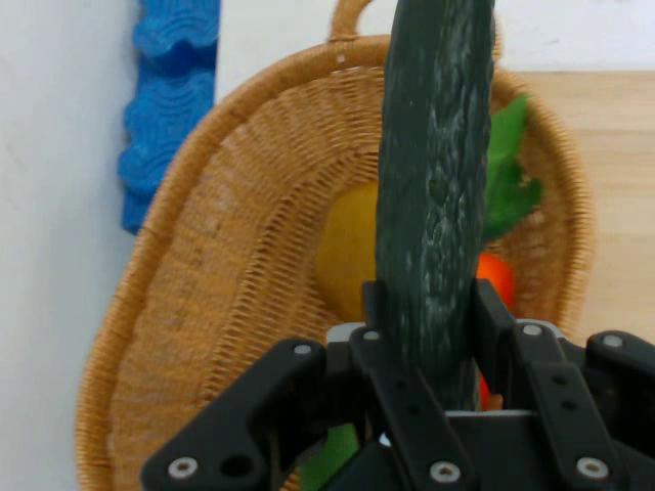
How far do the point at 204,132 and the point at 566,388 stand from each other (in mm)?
334

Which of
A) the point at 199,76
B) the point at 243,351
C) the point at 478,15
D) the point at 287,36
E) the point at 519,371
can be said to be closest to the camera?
the point at 519,371

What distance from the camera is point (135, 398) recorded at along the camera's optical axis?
417 millimetres

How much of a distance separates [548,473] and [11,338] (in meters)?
0.514

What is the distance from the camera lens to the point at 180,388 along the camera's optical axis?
0.434 m

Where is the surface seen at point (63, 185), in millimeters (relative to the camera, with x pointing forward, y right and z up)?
(579, -245, 55)

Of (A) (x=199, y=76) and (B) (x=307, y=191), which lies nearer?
(B) (x=307, y=191)

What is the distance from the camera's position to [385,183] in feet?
0.608

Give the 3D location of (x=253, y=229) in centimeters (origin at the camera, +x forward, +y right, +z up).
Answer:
(45.0, -5.5, 1.1)

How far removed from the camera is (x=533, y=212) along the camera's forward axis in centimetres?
38.7

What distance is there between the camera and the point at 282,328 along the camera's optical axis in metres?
0.435

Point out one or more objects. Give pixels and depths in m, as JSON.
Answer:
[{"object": "basket", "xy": [206, 297], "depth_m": 0.444}, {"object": "cucumber", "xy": [435, 194], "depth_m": 0.171}]

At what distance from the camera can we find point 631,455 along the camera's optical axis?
104mm

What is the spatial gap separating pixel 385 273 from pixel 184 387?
0.291m

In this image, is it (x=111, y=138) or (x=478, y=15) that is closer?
(x=478, y=15)

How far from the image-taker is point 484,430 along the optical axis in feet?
0.379

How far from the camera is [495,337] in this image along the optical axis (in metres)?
0.157

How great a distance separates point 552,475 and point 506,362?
0.056 meters
